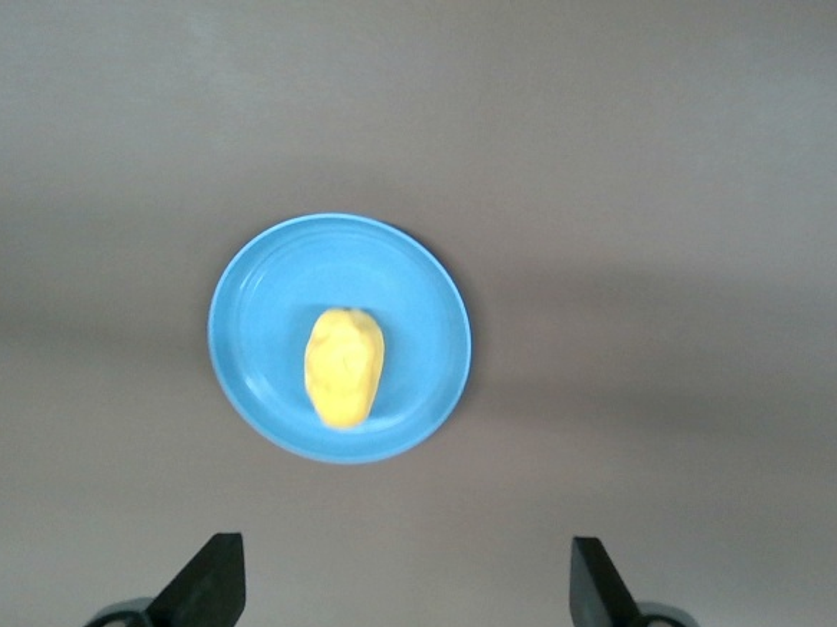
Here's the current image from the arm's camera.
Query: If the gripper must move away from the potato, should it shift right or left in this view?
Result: Right
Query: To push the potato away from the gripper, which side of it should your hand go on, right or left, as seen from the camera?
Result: Right
